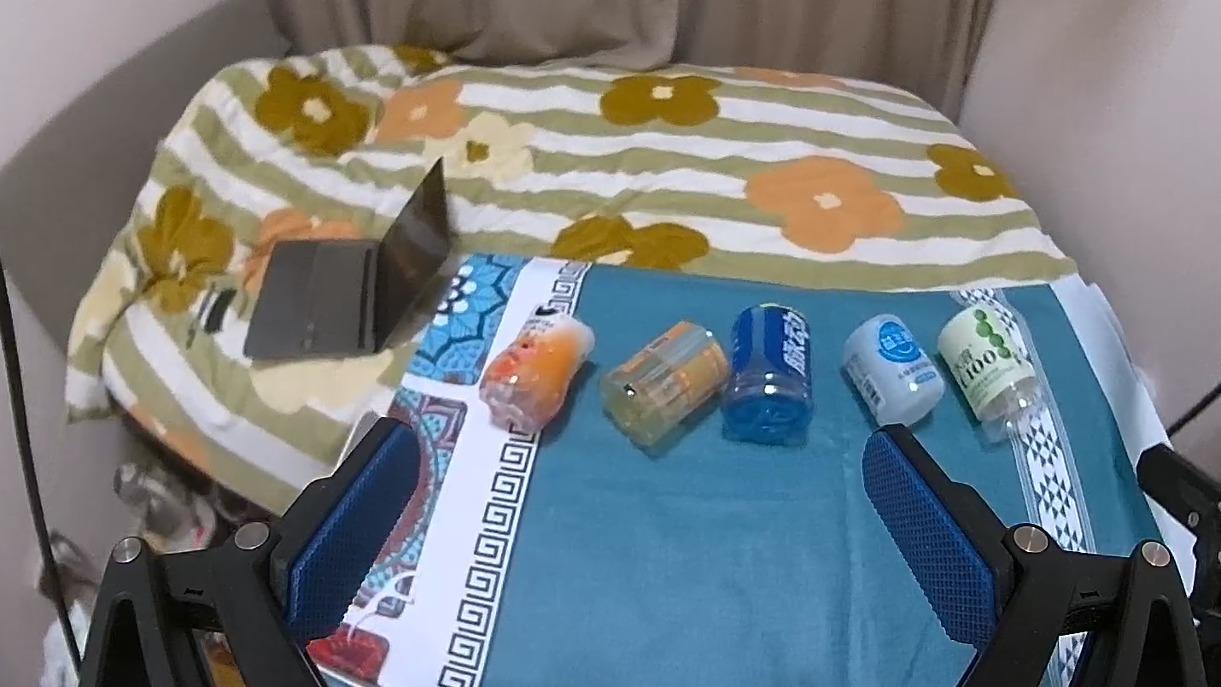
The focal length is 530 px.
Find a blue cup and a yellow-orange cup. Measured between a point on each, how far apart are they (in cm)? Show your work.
Blue cup: pixel (770, 371), depth ≈ 34.7 cm
Yellow-orange cup: pixel (663, 381), depth ≈ 35.1 cm
Offset across the image ≈ 7.3 cm
Depth offset = 35.1 − 34.7 = 0.4 cm
Total distance = √(offset across the image² + depth offset²) = √(7.3² + 0.4²) = 7.3 cm
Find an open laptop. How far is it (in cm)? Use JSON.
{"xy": [354, 285], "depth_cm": 76.6}
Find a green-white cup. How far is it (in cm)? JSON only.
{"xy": [988, 368], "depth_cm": 35.2}
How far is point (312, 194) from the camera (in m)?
0.90
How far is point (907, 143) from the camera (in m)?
1.06
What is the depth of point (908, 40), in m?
1.33
